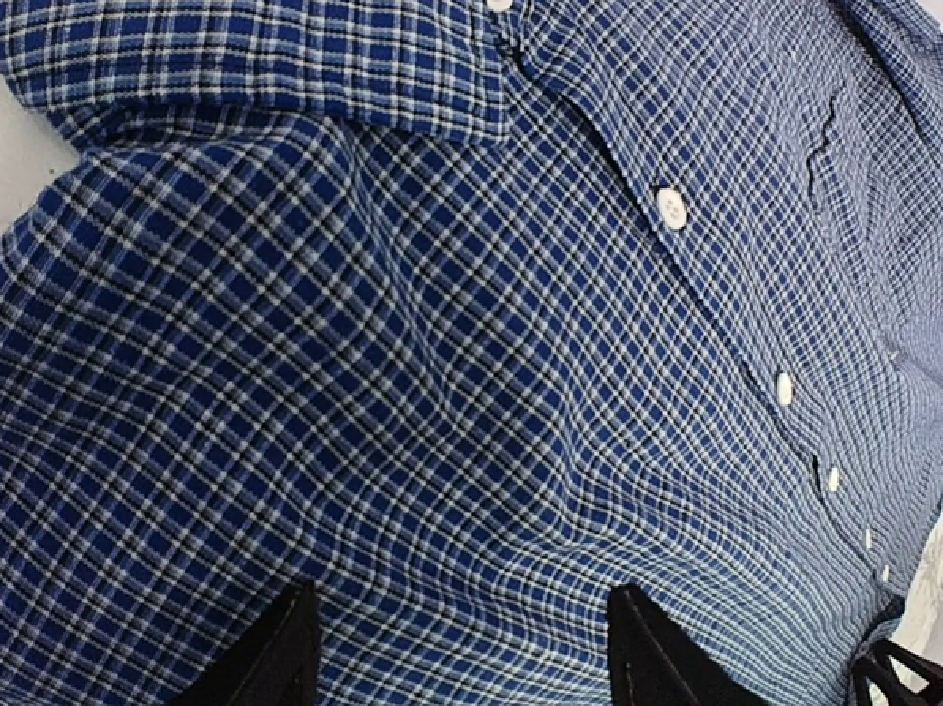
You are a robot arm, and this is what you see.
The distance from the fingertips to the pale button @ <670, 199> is 132 mm.
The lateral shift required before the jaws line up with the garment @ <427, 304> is 8 mm left.
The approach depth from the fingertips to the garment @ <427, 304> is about 52 mm.
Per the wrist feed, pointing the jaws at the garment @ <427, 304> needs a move up.
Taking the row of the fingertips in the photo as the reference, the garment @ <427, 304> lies above it.
